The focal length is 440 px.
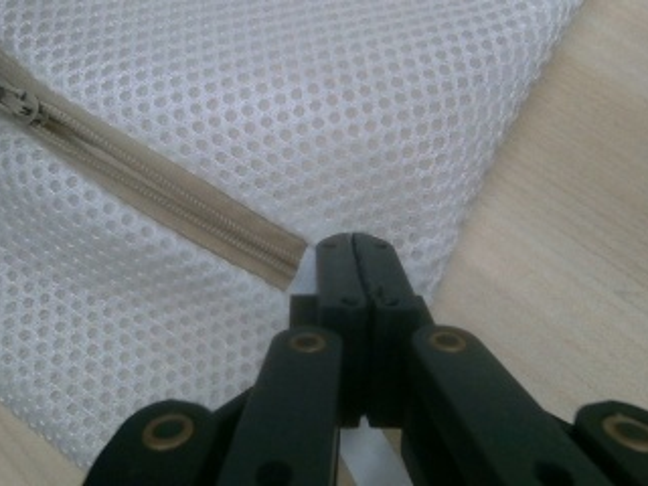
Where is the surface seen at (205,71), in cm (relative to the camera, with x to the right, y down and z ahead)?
(-3.0, -4.3, 10.9)

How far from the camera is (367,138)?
102 millimetres

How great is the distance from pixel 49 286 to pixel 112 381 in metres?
0.03

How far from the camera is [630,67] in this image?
0.12 metres

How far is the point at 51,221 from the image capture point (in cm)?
10.1

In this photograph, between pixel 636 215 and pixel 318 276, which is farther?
pixel 636 215

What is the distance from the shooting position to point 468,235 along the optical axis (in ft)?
0.38

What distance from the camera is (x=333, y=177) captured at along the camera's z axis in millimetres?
101

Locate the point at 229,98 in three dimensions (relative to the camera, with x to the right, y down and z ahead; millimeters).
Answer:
(-23, -35, 105)

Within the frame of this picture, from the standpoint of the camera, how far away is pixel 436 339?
0.07m

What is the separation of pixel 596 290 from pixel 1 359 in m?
0.15

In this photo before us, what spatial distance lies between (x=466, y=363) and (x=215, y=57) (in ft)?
0.31

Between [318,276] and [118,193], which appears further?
[118,193]

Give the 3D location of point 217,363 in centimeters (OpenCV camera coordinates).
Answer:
(-2.3, 2.6, 9.5)

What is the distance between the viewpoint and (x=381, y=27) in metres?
0.12

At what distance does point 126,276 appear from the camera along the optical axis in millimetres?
100

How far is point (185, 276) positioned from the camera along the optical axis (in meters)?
0.10

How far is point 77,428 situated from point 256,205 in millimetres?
63

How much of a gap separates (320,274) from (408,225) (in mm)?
28

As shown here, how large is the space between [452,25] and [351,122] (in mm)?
51
